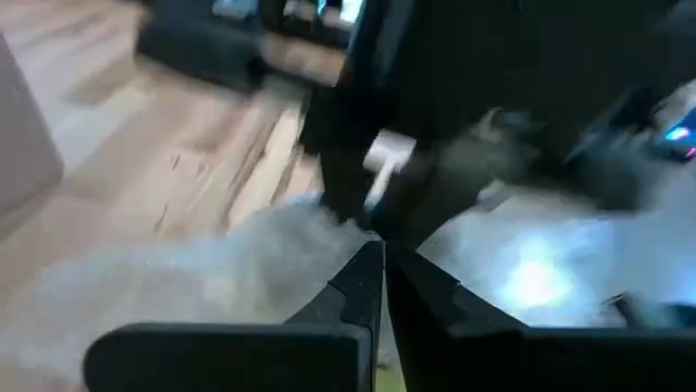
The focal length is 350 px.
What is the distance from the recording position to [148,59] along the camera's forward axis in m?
0.11

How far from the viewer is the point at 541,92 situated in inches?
3.65

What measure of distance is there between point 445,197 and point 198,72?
97 millimetres

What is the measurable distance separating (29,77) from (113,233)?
23.8 centimetres

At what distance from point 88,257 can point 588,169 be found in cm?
28.6

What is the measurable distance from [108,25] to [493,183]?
55.5 centimetres

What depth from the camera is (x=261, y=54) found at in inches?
4.70

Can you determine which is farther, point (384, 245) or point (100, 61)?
point (100, 61)

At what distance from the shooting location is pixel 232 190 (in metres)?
0.30

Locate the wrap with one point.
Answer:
(272, 250)

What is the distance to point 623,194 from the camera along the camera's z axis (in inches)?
5.26

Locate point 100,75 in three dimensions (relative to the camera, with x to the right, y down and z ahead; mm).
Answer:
(-272, -134, 378)

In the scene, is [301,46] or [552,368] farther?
[301,46]

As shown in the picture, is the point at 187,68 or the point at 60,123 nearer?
the point at 187,68

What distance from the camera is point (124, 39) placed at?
44.8 centimetres

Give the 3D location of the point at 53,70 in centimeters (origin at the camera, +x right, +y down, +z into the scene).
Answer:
(-31.6, -13.7, 37.0)

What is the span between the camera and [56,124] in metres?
0.31

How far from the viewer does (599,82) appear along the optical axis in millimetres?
87
